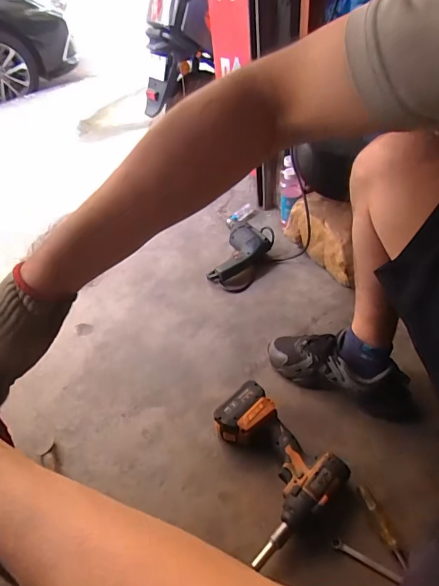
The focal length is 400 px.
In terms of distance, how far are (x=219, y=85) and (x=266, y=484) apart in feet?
2.064

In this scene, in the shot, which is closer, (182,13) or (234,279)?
(234,279)

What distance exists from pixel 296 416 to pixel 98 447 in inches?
15.65

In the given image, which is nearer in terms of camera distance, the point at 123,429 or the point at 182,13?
the point at 123,429

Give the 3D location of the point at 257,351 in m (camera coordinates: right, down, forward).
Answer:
(0.088, 0.136, 0.917)

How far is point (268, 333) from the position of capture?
0.951m

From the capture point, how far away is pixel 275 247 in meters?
1.204

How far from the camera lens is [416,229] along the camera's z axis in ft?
1.720

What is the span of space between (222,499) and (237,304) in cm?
49.2

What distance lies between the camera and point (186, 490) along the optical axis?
0.723 meters

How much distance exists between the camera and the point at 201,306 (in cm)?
105.3

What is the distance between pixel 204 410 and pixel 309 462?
23.8 centimetres

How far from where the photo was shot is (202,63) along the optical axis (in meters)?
2.394

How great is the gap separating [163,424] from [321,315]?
46.5 centimetres

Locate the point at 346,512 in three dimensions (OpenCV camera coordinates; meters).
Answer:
(0.205, 0.354, 0.641)

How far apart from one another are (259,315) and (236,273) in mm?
146

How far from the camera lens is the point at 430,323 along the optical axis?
571 mm

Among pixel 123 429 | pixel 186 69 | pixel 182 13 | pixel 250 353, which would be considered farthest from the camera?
pixel 186 69

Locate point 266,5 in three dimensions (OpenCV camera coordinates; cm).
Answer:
(12.1, -74.7, 103.1)

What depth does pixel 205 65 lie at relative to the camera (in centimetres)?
243.1

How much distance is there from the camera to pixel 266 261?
1158 millimetres

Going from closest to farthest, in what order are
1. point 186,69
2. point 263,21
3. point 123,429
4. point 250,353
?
point 123,429
point 250,353
point 263,21
point 186,69

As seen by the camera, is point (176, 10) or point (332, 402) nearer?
point (332, 402)
